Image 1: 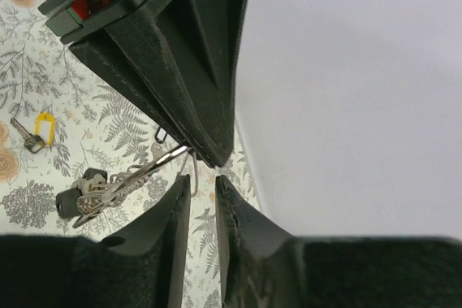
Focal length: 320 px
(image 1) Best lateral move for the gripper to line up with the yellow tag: left.
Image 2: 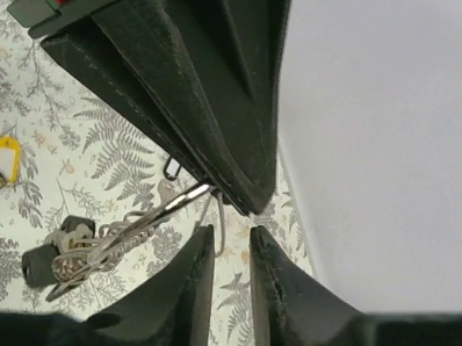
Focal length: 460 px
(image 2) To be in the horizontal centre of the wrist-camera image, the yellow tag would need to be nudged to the right.
